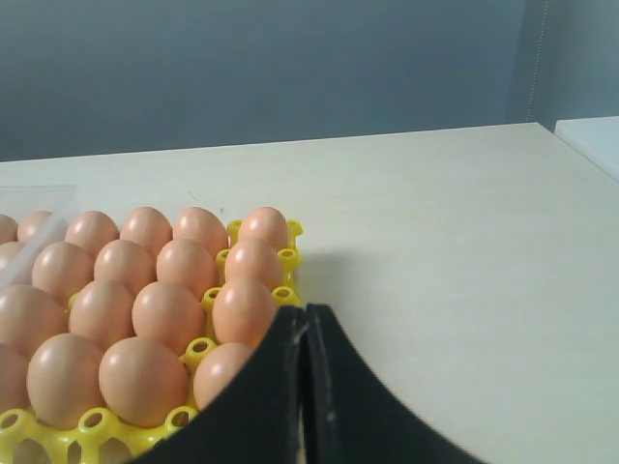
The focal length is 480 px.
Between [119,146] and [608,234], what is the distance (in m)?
0.785

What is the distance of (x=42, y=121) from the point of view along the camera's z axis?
2.810ft

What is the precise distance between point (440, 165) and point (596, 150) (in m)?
0.194

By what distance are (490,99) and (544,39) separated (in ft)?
0.435

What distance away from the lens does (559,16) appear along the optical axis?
830mm

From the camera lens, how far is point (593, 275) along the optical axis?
16.00 inches

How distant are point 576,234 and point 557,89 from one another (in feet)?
1.724

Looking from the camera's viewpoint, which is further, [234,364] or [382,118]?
[382,118]

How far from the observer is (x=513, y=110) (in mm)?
920

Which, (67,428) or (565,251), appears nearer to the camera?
(67,428)

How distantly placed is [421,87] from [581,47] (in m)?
0.269

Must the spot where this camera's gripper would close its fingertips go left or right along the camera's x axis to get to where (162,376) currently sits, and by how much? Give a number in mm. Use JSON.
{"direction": "left", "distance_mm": 76}

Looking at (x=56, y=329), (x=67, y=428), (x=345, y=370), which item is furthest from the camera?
(x=56, y=329)

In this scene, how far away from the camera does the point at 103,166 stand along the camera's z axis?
64.4 cm

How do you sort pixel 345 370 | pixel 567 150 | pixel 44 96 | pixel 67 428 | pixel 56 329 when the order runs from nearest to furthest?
pixel 345 370
pixel 67 428
pixel 56 329
pixel 567 150
pixel 44 96

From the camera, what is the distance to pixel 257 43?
0.814 m

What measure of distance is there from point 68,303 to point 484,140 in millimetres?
540

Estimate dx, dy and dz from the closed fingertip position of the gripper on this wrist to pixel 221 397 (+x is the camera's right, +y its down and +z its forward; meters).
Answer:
(-0.013, -0.002, -0.044)

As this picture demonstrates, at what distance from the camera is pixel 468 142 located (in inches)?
25.51

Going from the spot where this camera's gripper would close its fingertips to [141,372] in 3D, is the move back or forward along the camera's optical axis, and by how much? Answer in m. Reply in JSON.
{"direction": "forward", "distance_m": 0.128}

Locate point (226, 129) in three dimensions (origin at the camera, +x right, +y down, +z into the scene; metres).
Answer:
(-0.152, -0.156, 0.891)

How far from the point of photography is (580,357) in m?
0.336

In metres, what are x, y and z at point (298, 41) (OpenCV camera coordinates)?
(-0.017, -0.293, 0.818)

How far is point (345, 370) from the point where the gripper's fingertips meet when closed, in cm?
3.6

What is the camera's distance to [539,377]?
32.4 centimetres

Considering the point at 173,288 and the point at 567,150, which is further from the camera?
the point at 567,150

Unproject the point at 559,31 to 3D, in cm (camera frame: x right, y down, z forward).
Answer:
(43.7, -31.5, 83.8)
